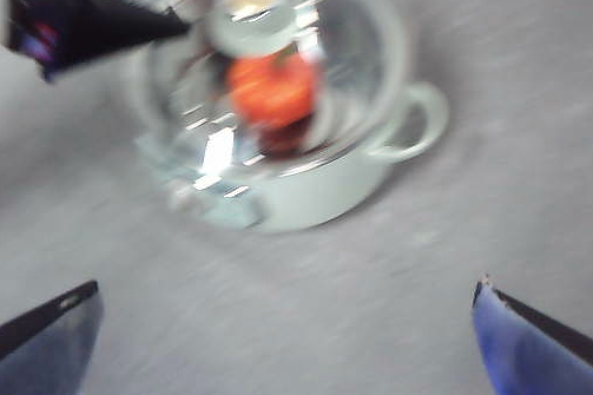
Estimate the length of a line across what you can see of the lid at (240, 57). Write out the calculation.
Actual size: about 22.2 cm
Opposite edges: (136, 63), (404, 48)
Size in pixels = sqrt((404 - 136)^2 + (63 - 48)^2) = 268 px
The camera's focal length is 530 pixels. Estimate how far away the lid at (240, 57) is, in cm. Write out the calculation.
Depth = focal length * actual size / size in pixels = 530 * 22.2 / 268 = 43.9 cm
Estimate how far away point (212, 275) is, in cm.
49.8
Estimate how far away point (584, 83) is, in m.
0.554
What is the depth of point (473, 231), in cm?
49.9
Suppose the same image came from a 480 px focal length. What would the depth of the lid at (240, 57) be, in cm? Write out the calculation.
Depth = focal length * actual size / size in pixels = 480 * 22.2 / 268 = 39.8 cm
